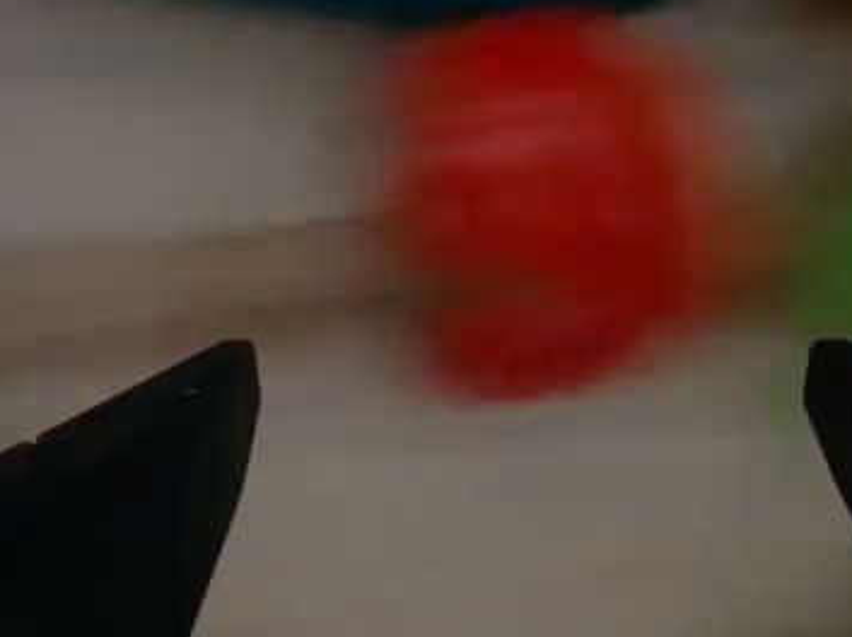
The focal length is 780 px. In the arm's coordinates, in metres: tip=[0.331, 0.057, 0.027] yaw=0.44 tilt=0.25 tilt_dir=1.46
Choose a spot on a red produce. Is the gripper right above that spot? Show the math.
Red produce: pixel (549, 203)
Spot straight below the gripper: (495, 324)
Gap right in the picture ≈ 0.001 m
Gap up in the picture ≈ 0.026 m
Picture right, in the arm's axes = (cos(yaw), sin(yaw)) = (cos(0.44), sin(0.44)) = (0.905, 0.426)
Picture up, in the arm's axes = (-sin(yaw), cos(yaw)) = (-0.426, 0.905)
Move = gap right * picture right + gap up * picture up = 0.001 * (0.905, 0.426) + 0.026 * (-0.426, 0.905) = (-0.010, 0.024) m
Target = tip + move = (0.331, 0.057) + (-0.010, 0.024) = (0.321, 0.081) m
Distance to move = sqrt((-0.010)^2 + 0.024^2) = 0.026 m
Lined up (within 0.02 m)? 0.026 >= 0.02, so no
